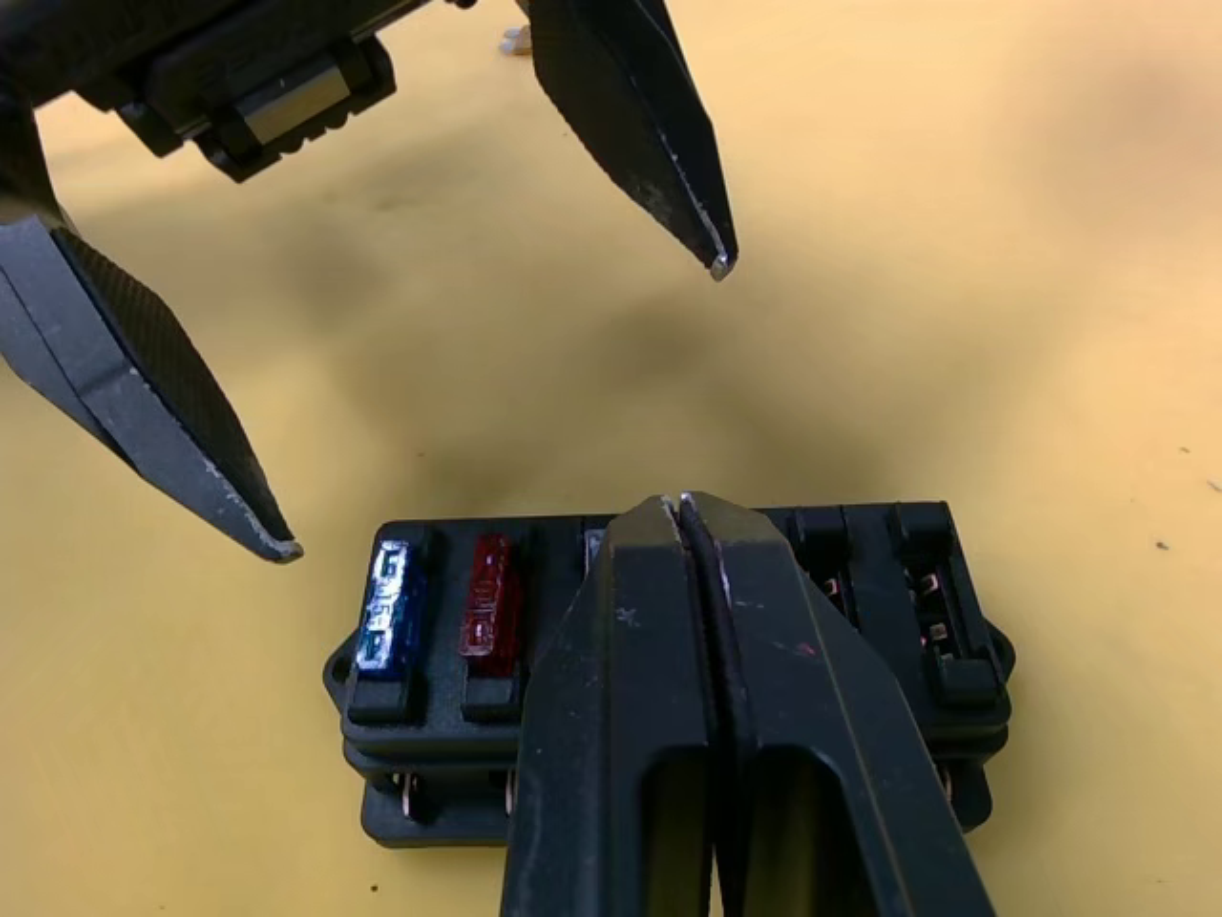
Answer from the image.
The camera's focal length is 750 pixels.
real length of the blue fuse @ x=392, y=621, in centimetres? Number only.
2.2
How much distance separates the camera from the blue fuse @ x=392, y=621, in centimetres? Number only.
11.2
